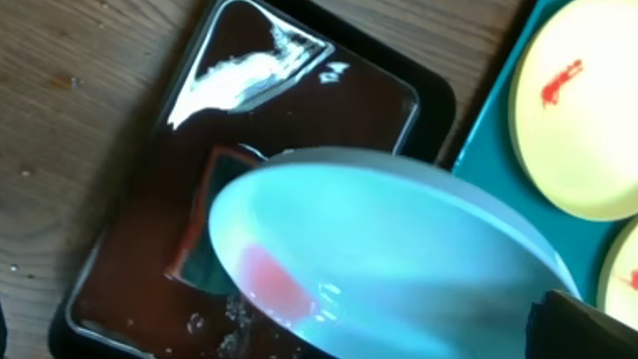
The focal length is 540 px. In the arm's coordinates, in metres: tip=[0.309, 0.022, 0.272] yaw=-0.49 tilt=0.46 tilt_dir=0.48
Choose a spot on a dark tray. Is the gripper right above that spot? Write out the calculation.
Dark tray: at (86, 354)
Spot straight below the gripper: (152, 141)
Error right in the image ≈ -0.044 m
Error up in the image ≈ -0.139 m
Image right, in the arm's axes = (cos(yaw), sin(yaw)) = (cos(-0.49), sin(-0.49)) = (0.882, -0.471)
Image up, in the arm's axes = (-sin(yaw), cos(yaw)) = (0.471, 0.882)
Move = error right × image right + error up × image up = -0.044 × (0.882, -0.471) + (-0.139) × (0.471, 0.882) = (-0.104, -0.102) m
Target = tip + move = (0.309, 0.022) + (-0.104, -0.102) = (0.205, -0.080) m
Distance to move = √((-0.104)² + (-0.102)²) = 0.146 m
Lined up (within 0.02 m)? 0.146 ≥ 0.02, so no
